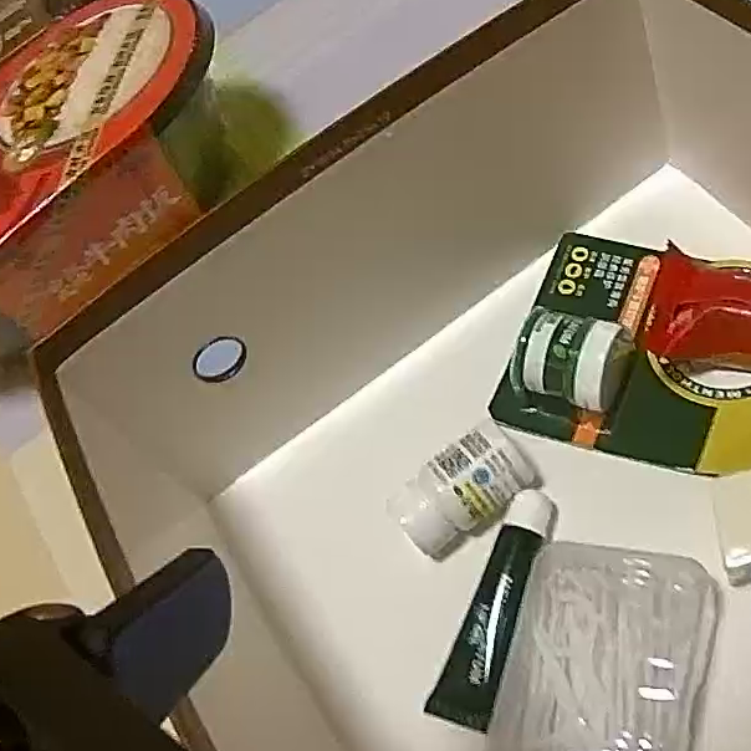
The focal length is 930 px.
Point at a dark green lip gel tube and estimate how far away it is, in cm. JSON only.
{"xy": [468, 685], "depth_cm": 28.2}
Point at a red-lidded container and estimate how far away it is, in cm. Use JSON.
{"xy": [81, 152], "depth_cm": 35.0}
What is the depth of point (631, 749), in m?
0.247
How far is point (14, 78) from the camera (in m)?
0.398
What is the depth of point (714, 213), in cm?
36.6
